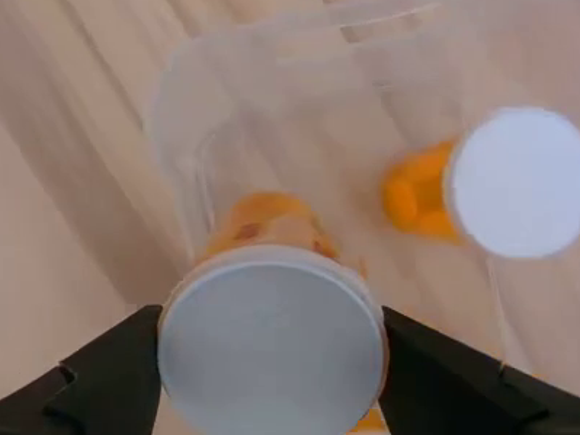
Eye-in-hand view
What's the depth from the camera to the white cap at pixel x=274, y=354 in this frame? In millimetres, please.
89 mm
